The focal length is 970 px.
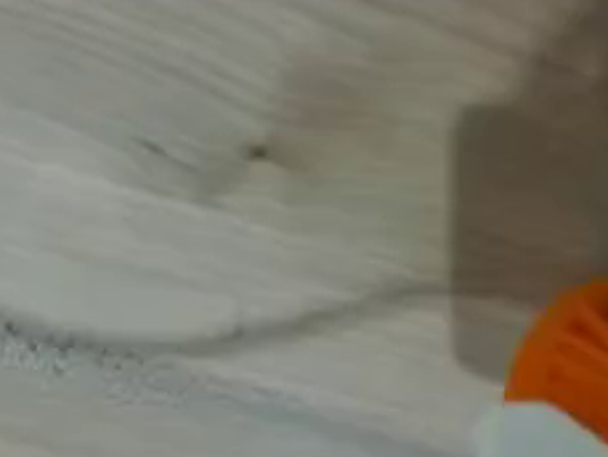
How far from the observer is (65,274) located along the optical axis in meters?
0.21

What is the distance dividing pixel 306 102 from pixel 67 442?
110 mm

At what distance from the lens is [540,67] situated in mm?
169

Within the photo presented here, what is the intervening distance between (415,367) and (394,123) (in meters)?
0.06

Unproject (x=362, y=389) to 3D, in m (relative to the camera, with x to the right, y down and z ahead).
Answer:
(0.013, 0.036, 0.216)

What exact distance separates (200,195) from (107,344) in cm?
4.6

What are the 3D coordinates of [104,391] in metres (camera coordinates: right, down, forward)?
(-0.045, 0.038, 0.230)

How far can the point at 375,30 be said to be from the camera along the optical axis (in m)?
0.17

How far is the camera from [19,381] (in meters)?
0.23

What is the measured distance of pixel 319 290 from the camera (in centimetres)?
20.5

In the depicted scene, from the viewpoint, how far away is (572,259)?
18.6 centimetres

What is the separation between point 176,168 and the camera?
7.74 inches

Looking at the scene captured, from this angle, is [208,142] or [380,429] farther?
[380,429]

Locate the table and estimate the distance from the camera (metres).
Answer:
(11, 237), 0.213 metres

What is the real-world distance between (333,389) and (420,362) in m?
0.02

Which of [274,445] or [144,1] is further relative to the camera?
[274,445]

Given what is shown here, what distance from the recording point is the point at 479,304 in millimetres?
197
